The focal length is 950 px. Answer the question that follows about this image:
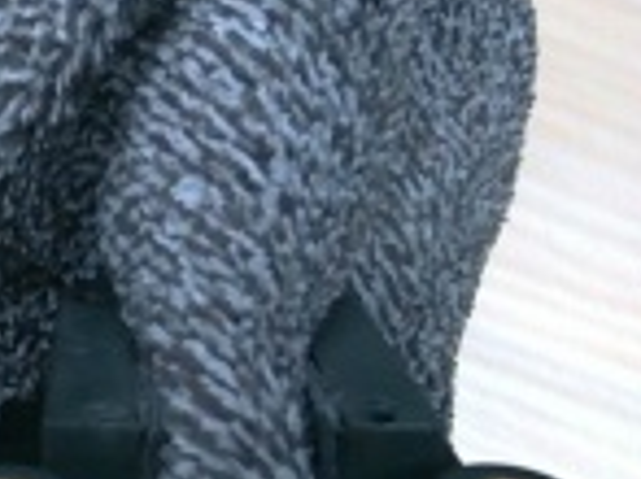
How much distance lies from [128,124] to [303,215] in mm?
19

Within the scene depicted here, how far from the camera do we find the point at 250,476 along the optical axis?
0.077 meters

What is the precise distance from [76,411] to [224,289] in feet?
0.059

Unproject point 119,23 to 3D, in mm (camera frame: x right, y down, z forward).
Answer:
(-19, -21, 89)

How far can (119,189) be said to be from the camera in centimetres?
8.9

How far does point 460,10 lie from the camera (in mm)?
130

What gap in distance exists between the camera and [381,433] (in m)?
0.079

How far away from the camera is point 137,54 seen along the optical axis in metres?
0.092

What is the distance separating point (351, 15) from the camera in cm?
10.0

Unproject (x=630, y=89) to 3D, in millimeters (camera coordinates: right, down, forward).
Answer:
(100, -49, 346)

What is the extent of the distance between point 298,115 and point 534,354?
0.648 ft

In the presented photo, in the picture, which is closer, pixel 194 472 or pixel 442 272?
pixel 194 472

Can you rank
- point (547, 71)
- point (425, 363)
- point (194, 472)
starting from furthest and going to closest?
point (547, 71) > point (425, 363) > point (194, 472)

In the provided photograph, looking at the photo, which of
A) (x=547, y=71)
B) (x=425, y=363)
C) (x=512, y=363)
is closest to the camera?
(x=425, y=363)

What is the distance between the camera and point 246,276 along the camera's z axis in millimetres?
87

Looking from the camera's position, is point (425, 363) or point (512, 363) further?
point (512, 363)

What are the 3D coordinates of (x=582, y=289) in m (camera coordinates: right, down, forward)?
(0.073, 0.015, 0.293)

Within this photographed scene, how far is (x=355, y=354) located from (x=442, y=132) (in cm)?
4.6

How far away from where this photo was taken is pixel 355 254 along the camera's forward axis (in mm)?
103

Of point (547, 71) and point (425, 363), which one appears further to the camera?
point (547, 71)

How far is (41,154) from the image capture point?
0.088m

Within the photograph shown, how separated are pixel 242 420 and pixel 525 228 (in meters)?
0.231
